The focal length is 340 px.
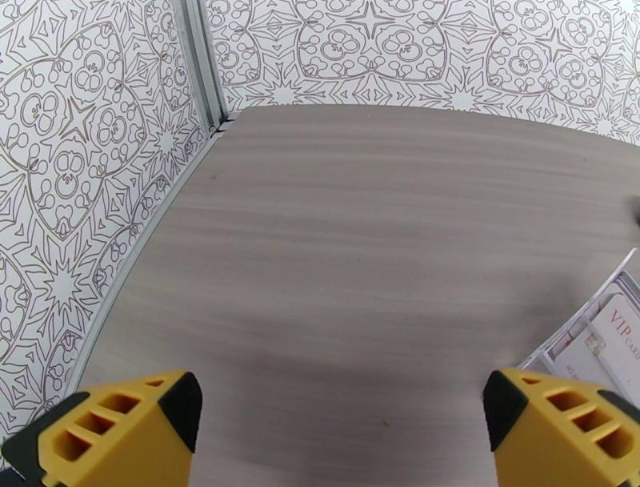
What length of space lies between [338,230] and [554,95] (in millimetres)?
355

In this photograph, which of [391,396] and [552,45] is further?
[552,45]

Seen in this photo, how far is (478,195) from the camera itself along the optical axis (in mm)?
273

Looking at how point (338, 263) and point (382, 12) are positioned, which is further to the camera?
point (382, 12)

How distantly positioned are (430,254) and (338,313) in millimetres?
79

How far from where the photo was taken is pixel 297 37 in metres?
0.368

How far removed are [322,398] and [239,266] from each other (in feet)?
0.374

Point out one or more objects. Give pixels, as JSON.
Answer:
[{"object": "credit cards", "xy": [616, 337]}, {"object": "clear plastic case", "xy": [576, 317]}]

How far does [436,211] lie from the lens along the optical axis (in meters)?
0.263

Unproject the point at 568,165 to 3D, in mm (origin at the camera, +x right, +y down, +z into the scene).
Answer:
(269, -79, 302)

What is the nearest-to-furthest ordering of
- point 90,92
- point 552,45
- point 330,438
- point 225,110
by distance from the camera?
point 330,438, point 90,92, point 552,45, point 225,110

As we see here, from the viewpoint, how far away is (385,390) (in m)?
0.169

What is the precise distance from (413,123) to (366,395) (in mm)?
301

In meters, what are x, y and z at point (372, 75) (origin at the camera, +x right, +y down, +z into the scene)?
(0.052, -0.202, 0.390)

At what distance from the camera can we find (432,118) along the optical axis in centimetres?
37.2

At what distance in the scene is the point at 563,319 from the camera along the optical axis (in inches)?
7.17

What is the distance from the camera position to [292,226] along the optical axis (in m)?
0.263

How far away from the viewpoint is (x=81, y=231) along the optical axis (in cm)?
25.6
